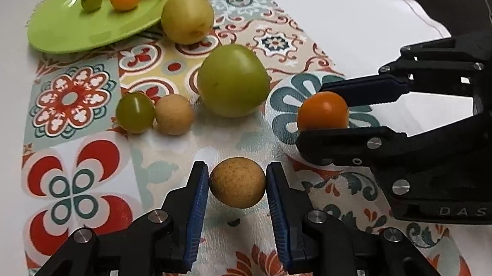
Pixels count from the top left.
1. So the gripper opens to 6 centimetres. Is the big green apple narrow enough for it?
yes
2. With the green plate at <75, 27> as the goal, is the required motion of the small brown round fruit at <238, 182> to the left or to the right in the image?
left
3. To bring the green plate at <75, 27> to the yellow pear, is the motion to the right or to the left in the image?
right
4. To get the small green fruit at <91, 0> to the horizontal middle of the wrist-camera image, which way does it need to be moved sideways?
right
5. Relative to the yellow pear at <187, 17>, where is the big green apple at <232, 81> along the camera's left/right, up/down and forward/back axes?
right: 3.9 centimetres, down: 5.9 centimetres, back: 4.9 centimetres
